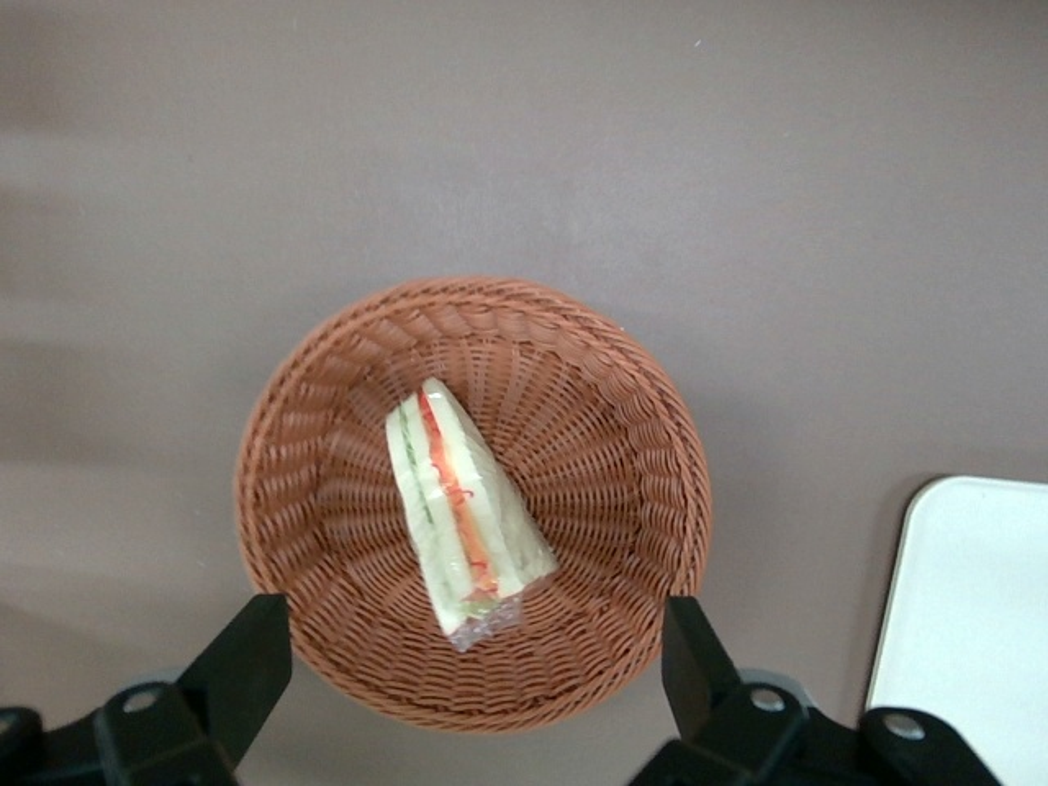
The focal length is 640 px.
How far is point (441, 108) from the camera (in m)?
0.402
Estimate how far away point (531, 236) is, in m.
0.413
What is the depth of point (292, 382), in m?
0.375
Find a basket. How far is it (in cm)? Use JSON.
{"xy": [577, 410], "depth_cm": 41.6}
